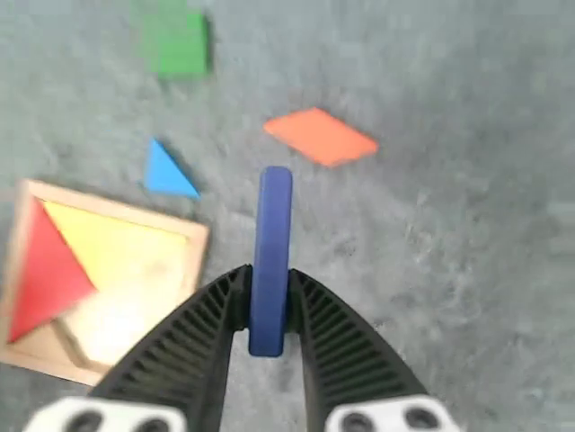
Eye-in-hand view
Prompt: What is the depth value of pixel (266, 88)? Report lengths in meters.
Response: 0.267 meters

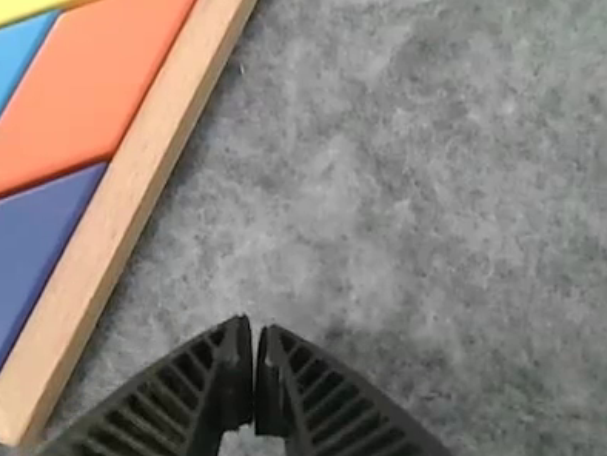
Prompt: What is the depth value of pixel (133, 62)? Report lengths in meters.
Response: 0.150 meters

